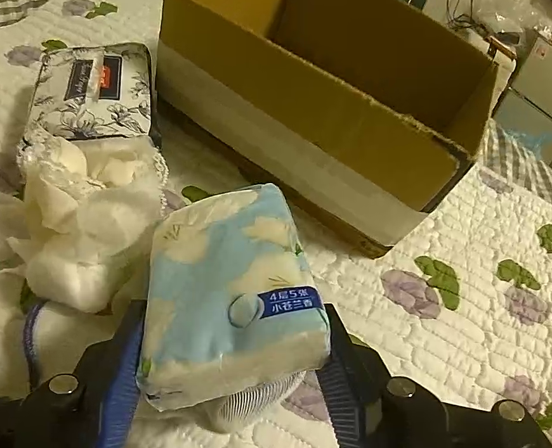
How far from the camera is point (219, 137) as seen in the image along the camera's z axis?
26.6 centimetres

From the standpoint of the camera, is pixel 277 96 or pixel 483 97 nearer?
pixel 277 96

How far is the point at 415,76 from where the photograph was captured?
336 mm

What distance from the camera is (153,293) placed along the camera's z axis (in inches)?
4.09

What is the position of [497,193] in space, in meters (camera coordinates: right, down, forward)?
(0.231, -0.029, 0.360)

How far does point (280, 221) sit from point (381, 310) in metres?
0.146

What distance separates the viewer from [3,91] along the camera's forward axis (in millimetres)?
262

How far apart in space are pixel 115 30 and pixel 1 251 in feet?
0.950

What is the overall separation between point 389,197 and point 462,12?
2.020 m

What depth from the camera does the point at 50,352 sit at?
0.426ft

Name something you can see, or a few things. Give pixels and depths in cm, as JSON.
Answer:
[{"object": "quilted bedspread", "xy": [519, 342], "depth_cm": 24.4}, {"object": "light blue tissue pack", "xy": [230, 285], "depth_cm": 10.2}, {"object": "open cardboard box", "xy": [328, 89], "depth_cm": 19.5}]

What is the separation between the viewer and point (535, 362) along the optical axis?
0.232 meters

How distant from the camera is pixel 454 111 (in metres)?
0.334

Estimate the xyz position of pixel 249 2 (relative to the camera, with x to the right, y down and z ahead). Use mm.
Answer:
(-19, -192, 301)

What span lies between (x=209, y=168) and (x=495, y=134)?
1.302 ft

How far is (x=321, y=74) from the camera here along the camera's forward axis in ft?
0.631

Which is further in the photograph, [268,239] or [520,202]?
[520,202]

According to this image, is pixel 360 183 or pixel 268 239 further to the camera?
pixel 360 183
